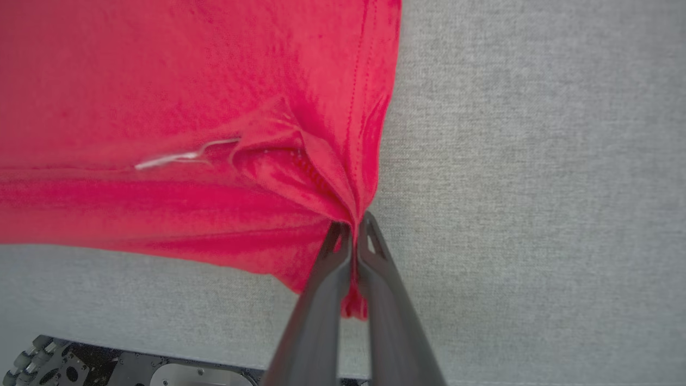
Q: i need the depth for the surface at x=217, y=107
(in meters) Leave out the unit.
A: 0.123
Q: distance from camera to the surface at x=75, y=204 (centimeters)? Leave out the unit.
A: 13.6
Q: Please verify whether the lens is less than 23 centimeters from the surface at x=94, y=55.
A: Yep
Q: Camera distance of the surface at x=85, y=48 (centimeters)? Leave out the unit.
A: 12.6
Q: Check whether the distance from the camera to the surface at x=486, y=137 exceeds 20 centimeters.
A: Nope
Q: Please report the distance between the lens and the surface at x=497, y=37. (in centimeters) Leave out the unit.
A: 11.5
